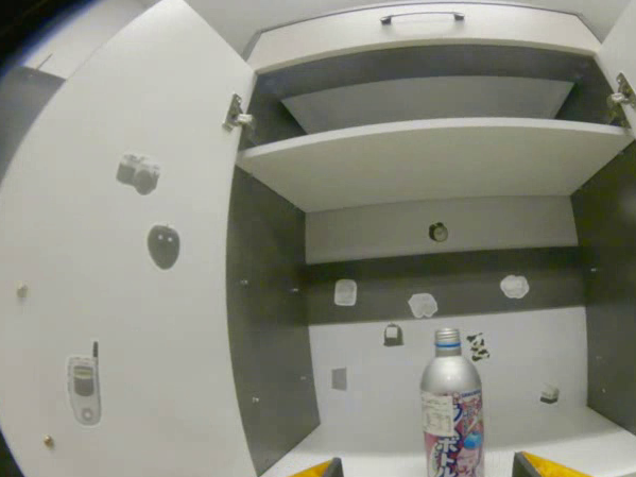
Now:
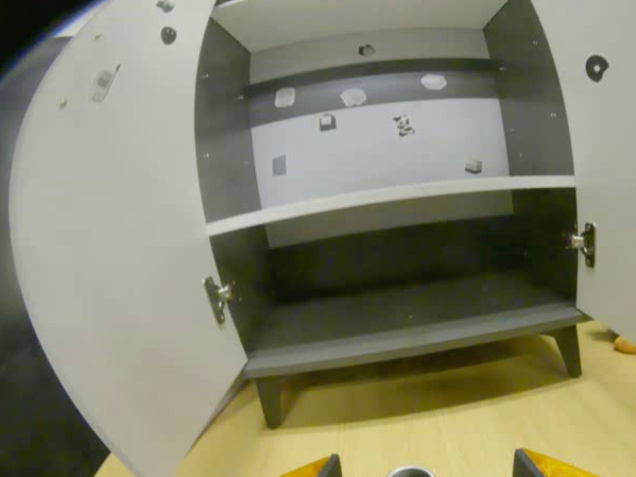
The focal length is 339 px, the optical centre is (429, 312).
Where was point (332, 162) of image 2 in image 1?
[397, 381]
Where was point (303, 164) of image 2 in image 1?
[365, 381]
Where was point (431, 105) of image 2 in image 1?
[510, 319]
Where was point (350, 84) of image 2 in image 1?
[420, 286]
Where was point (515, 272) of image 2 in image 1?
out of view
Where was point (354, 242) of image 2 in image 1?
hidden
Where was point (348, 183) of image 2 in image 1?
[413, 406]
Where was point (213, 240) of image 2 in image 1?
out of view
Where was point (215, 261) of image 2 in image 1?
out of view
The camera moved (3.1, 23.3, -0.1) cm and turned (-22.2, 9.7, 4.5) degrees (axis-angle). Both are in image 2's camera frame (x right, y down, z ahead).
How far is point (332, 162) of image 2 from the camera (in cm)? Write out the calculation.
Match in image 1: (397, 381)
Lens distortion: too large to triangulate
Estimated depth: about 54.7 cm
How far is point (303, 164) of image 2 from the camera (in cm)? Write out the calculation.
Match in image 1: (365, 381)
Lens distortion: too large to triangulate
Estimated depth: about 53.8 cm
